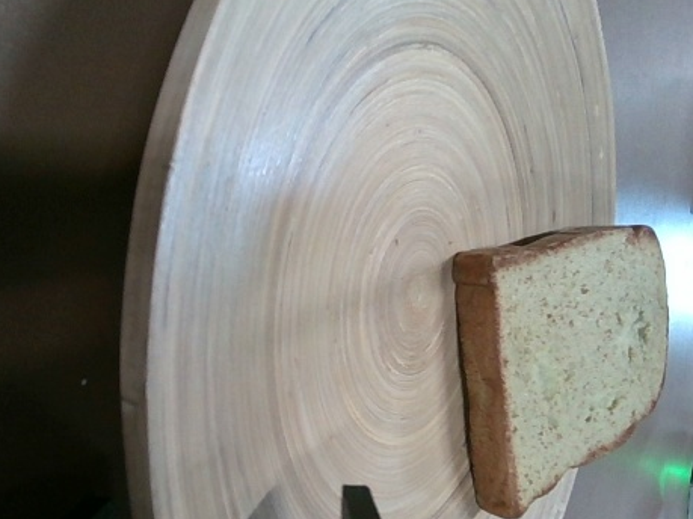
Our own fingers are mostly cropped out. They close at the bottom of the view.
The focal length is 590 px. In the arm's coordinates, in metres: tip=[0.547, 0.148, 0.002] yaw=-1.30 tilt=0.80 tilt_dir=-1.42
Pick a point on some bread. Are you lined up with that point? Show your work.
Bread: at (562, 311)
Spot straight below the gripper: (226, 512)
Error right in the image: about 0.171 m
Error up in the image: about 0.034 m
Image right, in the arm's axes = (cos(yaw), sin(yaw)) = (cos(-1.30), sin(-1.30)) = (0.267, -0.964)
Image up, in the arm's axes = (-sin(yaw), cos(yaw)) = (0.964, 0.267)
Move = error right * image right + error up * image up = 0.171 * (0.267, -0.964) + 0.034 * (0.964, 0.267) = (0.078, -0.156) m
New position = tip + move = (0.547, 0.148) + (0.078, -0.156) = (0.625, -0.008) m
Distance to move = sqrt(0.078^2 + (-0.156)^2) = 0.174 m
Lined up (within 0.02 m)? 0.174 >= 0.02, so no
